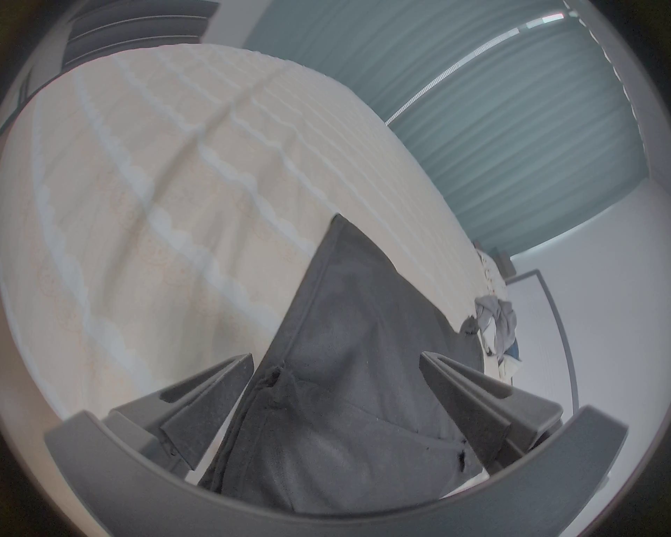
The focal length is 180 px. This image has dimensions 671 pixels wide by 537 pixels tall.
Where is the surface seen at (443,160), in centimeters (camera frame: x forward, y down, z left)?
(116.4, -84.4, -85.7)

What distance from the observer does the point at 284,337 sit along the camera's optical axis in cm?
12.5

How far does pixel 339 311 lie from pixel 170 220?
0.154 m

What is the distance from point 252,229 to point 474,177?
1694 mm

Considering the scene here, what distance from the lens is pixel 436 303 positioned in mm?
323

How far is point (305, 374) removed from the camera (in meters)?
0.120

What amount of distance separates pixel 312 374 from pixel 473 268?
3.172 ft

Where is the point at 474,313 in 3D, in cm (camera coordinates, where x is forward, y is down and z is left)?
(51.1, 15.1, -47.3)

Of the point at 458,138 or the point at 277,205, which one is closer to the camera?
the point at 277,205

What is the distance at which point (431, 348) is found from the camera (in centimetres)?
23.1

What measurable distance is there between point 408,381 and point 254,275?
0.198 meters

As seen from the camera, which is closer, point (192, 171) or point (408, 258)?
point (192, 171)

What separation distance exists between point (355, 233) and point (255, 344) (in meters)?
0.160

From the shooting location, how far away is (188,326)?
89mm

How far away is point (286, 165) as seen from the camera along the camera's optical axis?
19.6cm

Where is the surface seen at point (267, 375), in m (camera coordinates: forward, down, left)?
(0.107, 0.072, 0.045)

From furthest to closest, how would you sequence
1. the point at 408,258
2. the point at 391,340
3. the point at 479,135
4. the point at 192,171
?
the point at 479,135 > the point at 408,258 > the point at 391,340 > the point at 192,171

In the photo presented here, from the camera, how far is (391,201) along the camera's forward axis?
35.8 centimetres

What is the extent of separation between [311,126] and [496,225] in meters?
1.828

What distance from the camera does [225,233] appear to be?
0.408 ft

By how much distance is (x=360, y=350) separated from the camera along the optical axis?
0.156 meters

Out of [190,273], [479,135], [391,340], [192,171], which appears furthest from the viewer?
[479,135]

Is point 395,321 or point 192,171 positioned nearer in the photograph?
point 192,171
